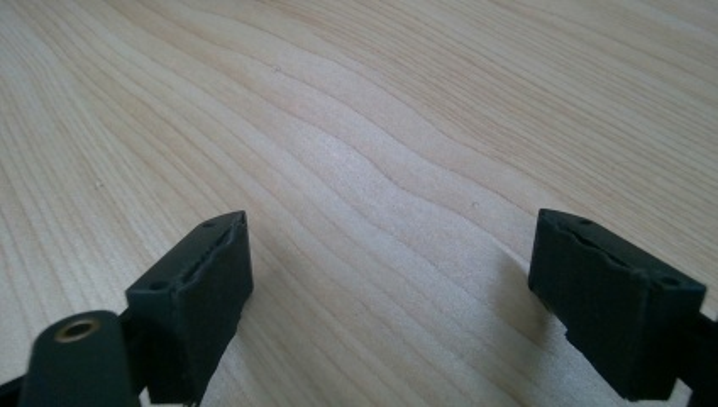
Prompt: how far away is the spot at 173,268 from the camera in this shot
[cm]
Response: Approximately 6.3 cm.

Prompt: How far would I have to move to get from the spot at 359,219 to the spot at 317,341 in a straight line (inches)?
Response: They're about 1.4 in apart.

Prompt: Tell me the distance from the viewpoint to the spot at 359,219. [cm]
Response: Its depth is about 11.2 cm.

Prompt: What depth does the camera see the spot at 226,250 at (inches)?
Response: Approximately 2.9 in.

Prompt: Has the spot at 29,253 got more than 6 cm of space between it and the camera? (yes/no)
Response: yes

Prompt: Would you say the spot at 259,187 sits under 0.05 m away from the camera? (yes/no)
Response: no

